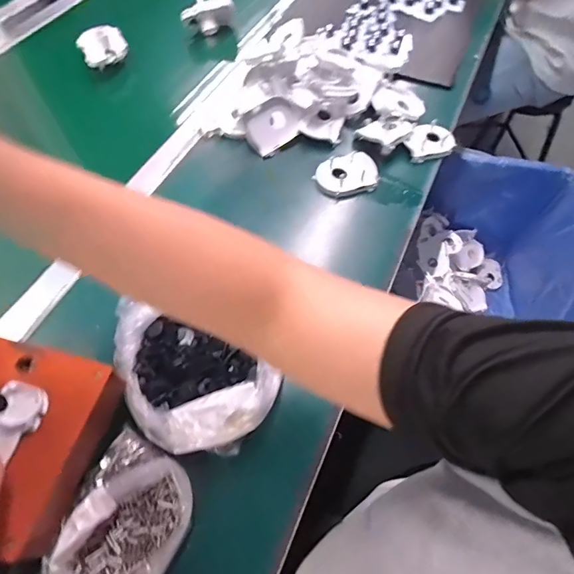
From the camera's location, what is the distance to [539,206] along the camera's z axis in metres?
0.78

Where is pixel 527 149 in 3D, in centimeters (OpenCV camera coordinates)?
(85.3, -48.8, 137.6)

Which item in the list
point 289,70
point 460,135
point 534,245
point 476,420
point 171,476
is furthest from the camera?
point 460,135

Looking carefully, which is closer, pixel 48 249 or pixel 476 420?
pixel 476 420

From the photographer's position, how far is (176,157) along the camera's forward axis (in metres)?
0.58

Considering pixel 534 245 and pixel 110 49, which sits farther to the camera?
pixel 534 245

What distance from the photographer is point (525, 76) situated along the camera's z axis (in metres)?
1.00

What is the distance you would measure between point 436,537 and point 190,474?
22.7 cm

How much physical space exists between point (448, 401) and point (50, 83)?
31.08 inches

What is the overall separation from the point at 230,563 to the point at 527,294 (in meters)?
0.81

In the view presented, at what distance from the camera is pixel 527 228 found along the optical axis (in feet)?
2.79

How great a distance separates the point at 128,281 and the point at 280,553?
0.907 ft

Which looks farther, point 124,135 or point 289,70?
point 124,135

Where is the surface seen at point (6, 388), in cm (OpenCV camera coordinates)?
(-23.6, 8.6, 32.7)

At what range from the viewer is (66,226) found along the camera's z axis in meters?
0.22

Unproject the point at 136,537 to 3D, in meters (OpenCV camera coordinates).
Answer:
(-0.132, 0.219, 0.341)

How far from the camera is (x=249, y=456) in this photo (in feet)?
1.23

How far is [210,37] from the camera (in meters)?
0.72

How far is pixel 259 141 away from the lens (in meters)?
0.57

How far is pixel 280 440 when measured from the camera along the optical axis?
15.02 inches

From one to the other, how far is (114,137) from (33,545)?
0.63m

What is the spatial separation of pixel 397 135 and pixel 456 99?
180 mm

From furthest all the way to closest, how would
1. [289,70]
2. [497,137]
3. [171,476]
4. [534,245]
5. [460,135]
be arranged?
[497,137] > [460,135] > [534,245] > [289,70] > [171,476]
